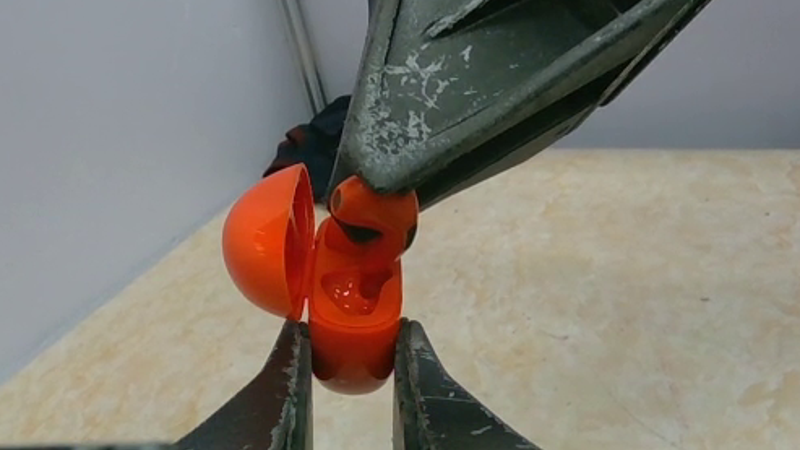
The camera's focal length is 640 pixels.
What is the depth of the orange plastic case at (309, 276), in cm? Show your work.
True size ≈ 3.7 cm
Edge pixels: (226, 263), (401, 292)
Size in pixels = √((401 - 226)² + (292 - 263)²) = 177 px
Distance = focal length · true size / size in pixels = 640 · 3.7 / 177 = 13.4 cm
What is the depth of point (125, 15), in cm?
74.4
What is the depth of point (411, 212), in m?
0.122
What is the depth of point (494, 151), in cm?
13.6
